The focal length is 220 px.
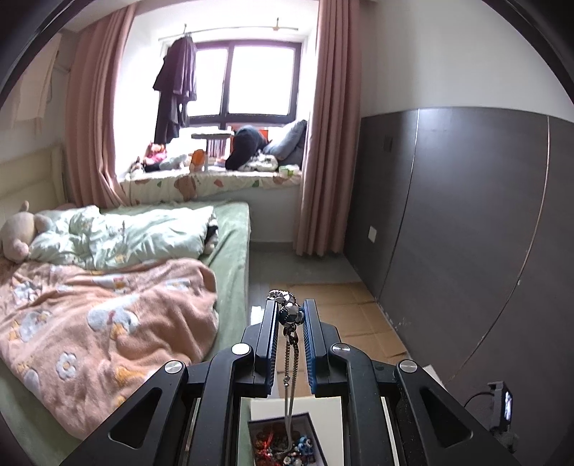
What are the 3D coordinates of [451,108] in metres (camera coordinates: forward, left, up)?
(0.606, -0.700, 0.605)

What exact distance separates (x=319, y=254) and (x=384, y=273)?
0.612 metres

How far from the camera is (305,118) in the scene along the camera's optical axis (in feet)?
5.589

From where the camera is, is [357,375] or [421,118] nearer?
[357,375]

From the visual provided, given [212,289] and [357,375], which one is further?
[212,289]

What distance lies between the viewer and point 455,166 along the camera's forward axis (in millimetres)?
673

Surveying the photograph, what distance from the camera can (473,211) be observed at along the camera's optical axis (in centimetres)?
60.9

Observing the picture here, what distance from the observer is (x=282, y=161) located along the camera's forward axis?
173.2 centimetres

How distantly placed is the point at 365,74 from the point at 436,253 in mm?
1480

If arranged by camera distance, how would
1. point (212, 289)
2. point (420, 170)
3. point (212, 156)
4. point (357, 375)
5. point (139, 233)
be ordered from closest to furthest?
point (357, 375), point (212, 289), point (139, 233), point (420, 170), point (212, 156)

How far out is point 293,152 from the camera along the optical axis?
68.02 inches

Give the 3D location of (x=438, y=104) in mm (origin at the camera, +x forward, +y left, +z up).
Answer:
(677, -692, 673)

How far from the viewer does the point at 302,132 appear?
1705 millimetres

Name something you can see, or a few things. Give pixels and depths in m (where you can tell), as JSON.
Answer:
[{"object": "white table", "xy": [332, 412], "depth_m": 0.340}, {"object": "silver beaded necklace", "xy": [288, 312]}, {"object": "cable", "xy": [476, 394]}, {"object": "dark jewelry box", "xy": [285, 442]}, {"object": "pink blanket", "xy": [97, 322]}, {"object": "dark panelled wall", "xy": [466, 233], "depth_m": 0.648}]

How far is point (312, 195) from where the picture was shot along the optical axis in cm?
154.6

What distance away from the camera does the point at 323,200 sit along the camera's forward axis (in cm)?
158.0

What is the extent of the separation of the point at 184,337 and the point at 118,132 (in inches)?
76.06

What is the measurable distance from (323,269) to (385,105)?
4.186 feet
